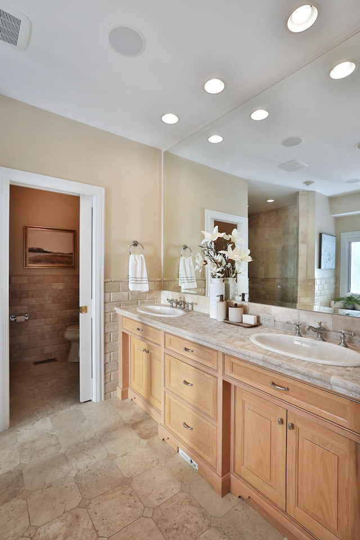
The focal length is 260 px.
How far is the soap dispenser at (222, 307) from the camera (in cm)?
211.5
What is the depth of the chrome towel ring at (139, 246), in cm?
281.6
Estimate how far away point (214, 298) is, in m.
2.197
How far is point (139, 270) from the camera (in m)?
2.707
